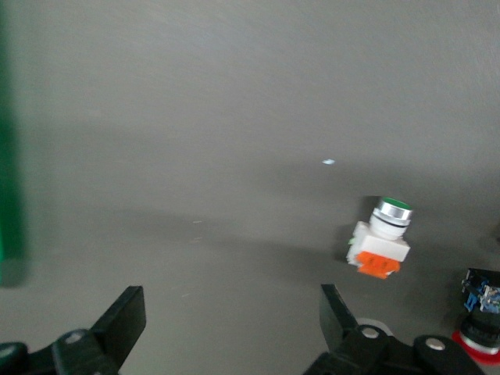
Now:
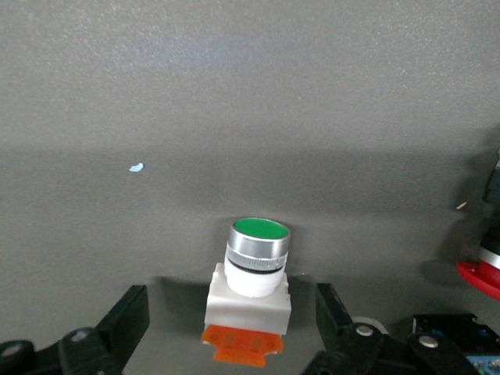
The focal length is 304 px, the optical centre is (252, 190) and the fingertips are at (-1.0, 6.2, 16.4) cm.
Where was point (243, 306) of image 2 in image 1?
[381, 242]
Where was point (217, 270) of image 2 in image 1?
[361, 224]
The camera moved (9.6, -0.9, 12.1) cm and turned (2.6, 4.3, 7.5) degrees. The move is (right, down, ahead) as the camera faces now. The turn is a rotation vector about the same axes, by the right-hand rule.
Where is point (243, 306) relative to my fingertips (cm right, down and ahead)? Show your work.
In image 1: (381, 242)
Lens distortion: small
Corrected for the turn = (381, 242) rotated by (-2.6, -4.3, -7.5) degrees = (362, 239)
Shift in x = 362 - 243 = 119 px
Pixels from centre = 362 - 252 = 110 px
Depth = (focal length · move right - pixels from centre · move ahead) / shift = (304 · 9.6 - 110 · 12.1) / 119 = (2918.4 - 1331) / 119 = 1587.4 / 119 = 13.3 cm
Right of the camera = (x - centre x) · depth / focal length = (243 - 252) · 13.3 / 304 = -0.4 cm
Down from the camera = (y - centre y) · depth / focal length = (306 - 190) · 13.3 / 304 = 5.1 cm
Offset = (right, down, depth) - fingertips = (-0.4, 5.1, 13.3) - (-1.0, 6.2, 16.4) = (0.6, -1.1, -3.1) cm
Would the fingertips close on that exact spot? maybe
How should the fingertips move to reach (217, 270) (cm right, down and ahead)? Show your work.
In image 1: (361, 224)
Lens distortion: small
Corrected for the turn = (361, 224) rotated by (-2.6, -4.3, -7.5) degrees = (341, 224)
Shift in x = 341 - 217 = 124 px
Pixels from centre = 341 - 252 = 89 px
Depth = (focal length · move right - pixels from centre · move ahead) / shift = (304 · 9.6 - 89 · 12.1) / 124 = (2918.4 - 1076.9) / 124 = 1841.5 / 124 = 14.9 cm
Right of the camera = (x - centre x) · depth / focal length = (217 - 252) · 14.9 / 304 = -1.7 cm
Down from the camera = (y - centre y) · depth / focal length = (270 - 190) · 14.9 / 304 = 3.9 cm
Offset = (right, down, depth) - fingertips = (-1.7, 3.9, 14.9) - (-1.0, 6.2, 16.4) = (-0.7, -2.3, -1.5) cm
Would the fingertips close on that exact spot? no
